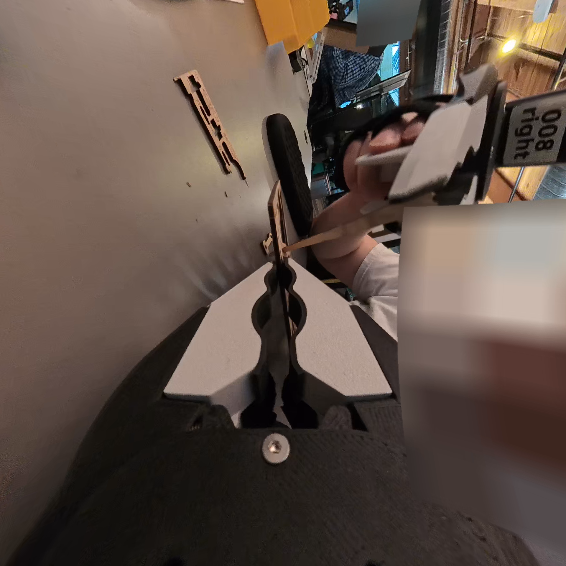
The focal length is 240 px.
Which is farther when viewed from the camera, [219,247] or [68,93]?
[219,247]

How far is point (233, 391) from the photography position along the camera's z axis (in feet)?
0.219

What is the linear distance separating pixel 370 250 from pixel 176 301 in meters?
0.378

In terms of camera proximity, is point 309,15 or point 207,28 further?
point 309,15

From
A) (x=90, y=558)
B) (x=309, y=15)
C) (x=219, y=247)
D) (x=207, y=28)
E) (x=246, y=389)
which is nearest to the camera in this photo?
(x=90, y=558)

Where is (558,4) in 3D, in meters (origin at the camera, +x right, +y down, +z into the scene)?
(2.959, -2.984, 2.548)

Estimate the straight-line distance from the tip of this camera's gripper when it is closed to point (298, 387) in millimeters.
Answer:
92

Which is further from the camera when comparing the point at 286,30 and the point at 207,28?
the point at 286,30

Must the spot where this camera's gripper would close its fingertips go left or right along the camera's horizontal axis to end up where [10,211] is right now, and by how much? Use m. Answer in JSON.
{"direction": "left", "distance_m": 0.080}

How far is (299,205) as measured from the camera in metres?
0.363

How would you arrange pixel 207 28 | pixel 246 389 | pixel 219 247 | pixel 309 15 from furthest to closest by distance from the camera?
1. pixel 309 15
2. pixel 207 28
3. pixel 219 247
4. pixel 246 389

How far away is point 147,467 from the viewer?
0.047 metres

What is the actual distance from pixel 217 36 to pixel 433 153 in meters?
0.242

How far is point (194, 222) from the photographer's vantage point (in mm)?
149

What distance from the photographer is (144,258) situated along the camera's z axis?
110 mm

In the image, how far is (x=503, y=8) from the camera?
359.1 cm

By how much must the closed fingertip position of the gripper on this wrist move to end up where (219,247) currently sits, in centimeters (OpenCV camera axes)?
(-4.5, -1.2, 1.9)

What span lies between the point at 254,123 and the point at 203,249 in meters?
0.208

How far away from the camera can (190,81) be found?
167 millimetres

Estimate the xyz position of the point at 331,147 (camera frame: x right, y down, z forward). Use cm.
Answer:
(87.7, -245.5, 429.5)

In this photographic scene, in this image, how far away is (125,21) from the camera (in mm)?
120

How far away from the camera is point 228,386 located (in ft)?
0.217

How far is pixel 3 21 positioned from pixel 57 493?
0.482 feet

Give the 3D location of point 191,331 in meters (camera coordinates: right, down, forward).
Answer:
(-0.033, 0.017, 0.084)

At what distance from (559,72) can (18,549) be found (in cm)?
421.5

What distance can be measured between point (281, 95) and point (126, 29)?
0.394 metres

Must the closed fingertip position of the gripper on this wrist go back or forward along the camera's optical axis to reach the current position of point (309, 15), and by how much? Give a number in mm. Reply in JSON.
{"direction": "forward", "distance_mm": 208}
